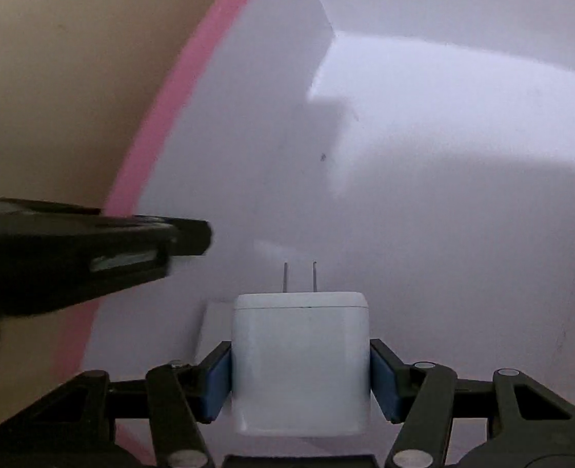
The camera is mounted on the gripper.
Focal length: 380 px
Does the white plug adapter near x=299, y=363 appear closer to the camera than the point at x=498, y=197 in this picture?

yes

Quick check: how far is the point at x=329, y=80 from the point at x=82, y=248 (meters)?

roughly 0.218 m

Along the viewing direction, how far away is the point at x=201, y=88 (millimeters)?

roughly 183 mm

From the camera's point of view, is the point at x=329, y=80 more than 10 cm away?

yes

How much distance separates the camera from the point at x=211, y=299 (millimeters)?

roughly 231 mm

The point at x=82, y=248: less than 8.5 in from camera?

yes

